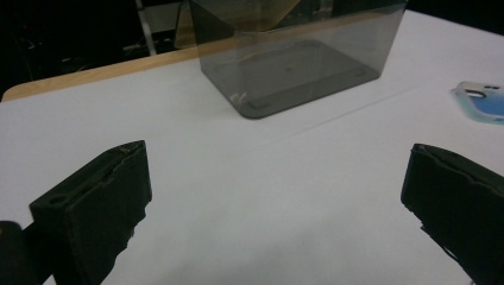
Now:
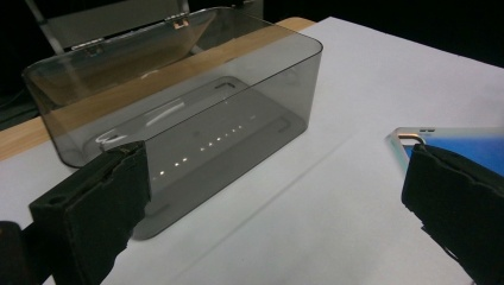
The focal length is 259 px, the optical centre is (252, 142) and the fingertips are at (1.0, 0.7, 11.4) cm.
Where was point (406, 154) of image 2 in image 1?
[470, 102]
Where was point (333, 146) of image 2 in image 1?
[402, 90]
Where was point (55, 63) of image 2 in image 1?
out of view
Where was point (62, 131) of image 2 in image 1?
[205, 53]
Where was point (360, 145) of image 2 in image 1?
[427, 92]
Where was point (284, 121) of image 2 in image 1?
[361, 70]
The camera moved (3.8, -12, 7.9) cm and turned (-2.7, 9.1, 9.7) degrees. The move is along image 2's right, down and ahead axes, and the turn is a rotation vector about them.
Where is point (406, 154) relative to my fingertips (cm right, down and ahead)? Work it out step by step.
In image 1: (470, 102)
Lens distortion: small
Without the rotation = (470, 102) rotated by (2.7, -9.1, -9.7) degrees = (400, 65)
Disparity in y = 65 - 154 = -89 px
Pixels from centre = 65 - 142 = -77 px
Depth = (focal length * move down - pixels from centre * move ahead) / disparity = (259 * (-12) - (-77) * 7.9) / (-89) = (-3108 - (-608.3)) / (-89) = -2499.7 / (-89) = 28.1 cm
Right of the camera = (x - centre x) * depth / focal length = (406 - 252) * 28.1 / 259 = 16.7 cm
Down from the camera = (y - centre y) * depth / focal length = (154 - 142) * 28.1 / 259 = 1.3 cm
From the fingertips = (right, down, depth) - fingertips = (16.7, 1.3, 28.1) - (1.0, 0.7, 11.4) = (15.7, 0.6, 16.7) cm
Between the fingers? no
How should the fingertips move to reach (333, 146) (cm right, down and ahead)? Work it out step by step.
In image 1: (402, 90)
Lens distortion: small
Without the rotation = (402, 90) rotated by (2.7, -9.1, -9.7) degrees = (342, 62)
Disparity in y = 62 - 146 = -84 px
Pixels from centre = 62 - 142 = -80 px
Depth = (focal length * move down - pixels from centre * move ahead) / disparity = (259 * (-12) - (-80) * 7.9) / (-84) = (-3108 - (-632)) / (-84) = -2476 / (-84) = 29.5 cm
Right of the camera = (x - centre x) * depth / focal length = (333 - 252) * 29.5 / 259 = 9.2 cm
Down from the camera = (y - centre y) * depth / focal length = (146 - 142) * 29.5 / 259 = 0.5 cm
From the fingertips = (right, down, depth) - fingertips = (9.2, 0.5, 29.5) - (1.0, 0.7, 11.4) = (8.2, -0.2, 18.1) cm
Between the fingers? no
